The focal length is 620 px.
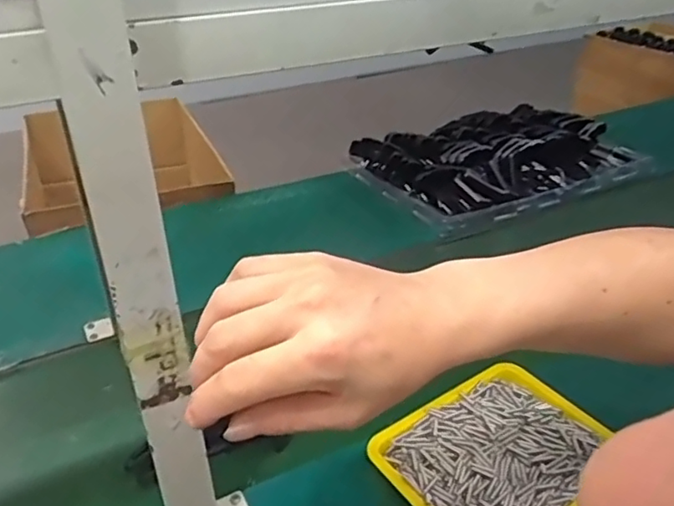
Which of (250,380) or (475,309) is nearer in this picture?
(250,380)

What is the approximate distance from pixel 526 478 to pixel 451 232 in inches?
19.65

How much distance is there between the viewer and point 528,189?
3.657ft

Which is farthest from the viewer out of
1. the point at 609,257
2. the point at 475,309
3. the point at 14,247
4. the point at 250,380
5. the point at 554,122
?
the point at 554,122

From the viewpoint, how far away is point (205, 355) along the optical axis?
29.9 cm

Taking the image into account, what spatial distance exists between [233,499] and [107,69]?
42.6cm

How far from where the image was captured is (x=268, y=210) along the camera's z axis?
1.148 m

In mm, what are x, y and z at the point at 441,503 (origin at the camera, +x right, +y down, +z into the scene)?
(95, 228, 566)

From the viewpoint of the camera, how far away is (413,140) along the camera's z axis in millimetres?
1243

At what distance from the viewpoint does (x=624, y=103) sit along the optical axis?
87.43 inches

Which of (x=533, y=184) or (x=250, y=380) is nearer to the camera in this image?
(x=250, y=380)

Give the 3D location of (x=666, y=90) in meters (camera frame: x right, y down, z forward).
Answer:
(1.158, -0.569, 2.163)

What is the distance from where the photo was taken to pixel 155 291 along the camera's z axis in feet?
1.345

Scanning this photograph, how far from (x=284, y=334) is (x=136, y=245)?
0.150 m

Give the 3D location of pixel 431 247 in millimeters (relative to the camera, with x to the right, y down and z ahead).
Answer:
(156, -8, 1021)

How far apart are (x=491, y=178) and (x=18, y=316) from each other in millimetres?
780

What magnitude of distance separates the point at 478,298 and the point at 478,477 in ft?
1.098

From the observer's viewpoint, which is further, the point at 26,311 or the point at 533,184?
the point at 533,184

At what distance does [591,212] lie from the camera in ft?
3.762

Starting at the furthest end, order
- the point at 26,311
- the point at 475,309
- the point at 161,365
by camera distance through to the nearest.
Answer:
the point at 26,311, the point at 161,365, the point at 475,309

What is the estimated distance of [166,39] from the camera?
38.0 centimetres

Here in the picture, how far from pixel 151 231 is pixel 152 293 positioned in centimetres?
4.5

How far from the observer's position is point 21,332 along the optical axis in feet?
2.713
